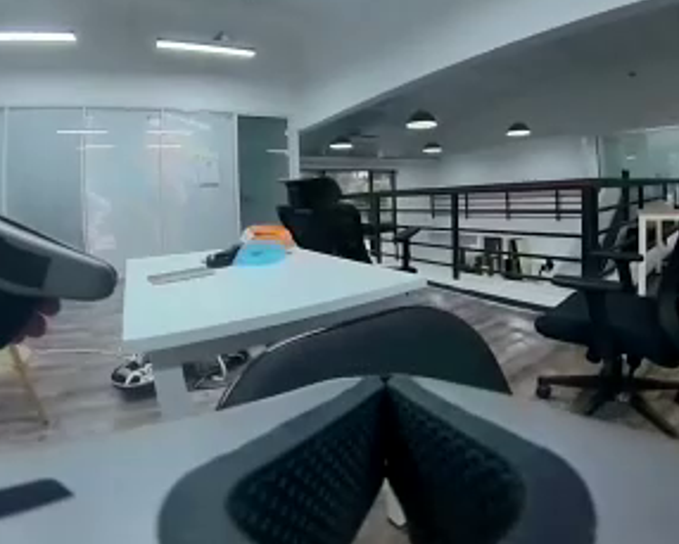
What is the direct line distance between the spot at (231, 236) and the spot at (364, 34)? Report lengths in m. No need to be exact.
3.7m
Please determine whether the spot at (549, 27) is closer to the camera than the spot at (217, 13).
yep
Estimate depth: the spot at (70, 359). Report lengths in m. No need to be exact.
2.3m
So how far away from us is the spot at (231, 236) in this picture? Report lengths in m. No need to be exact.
5.7m
